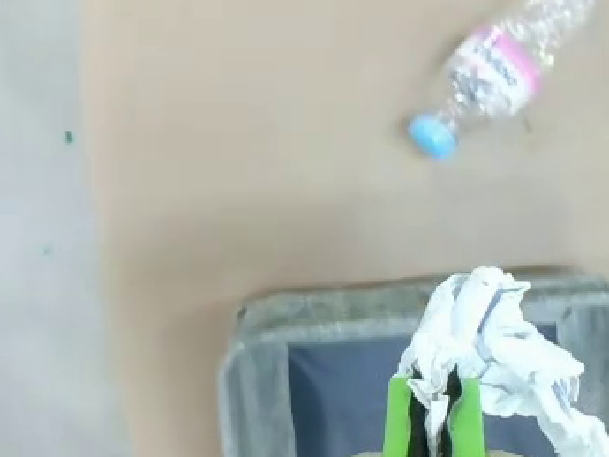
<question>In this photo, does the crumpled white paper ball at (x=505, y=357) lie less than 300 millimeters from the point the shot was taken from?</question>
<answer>yes</answer>
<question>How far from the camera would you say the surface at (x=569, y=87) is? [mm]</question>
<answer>442 millimeters</answer>
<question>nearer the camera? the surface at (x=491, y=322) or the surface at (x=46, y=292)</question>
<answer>the surface at (x=491, y=322)</answer>
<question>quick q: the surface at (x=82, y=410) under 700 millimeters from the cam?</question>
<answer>no</answer>
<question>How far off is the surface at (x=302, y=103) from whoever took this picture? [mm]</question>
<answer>441 millimeters</answer>
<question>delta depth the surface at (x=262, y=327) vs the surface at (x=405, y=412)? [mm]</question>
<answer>244 millimeters</answer>
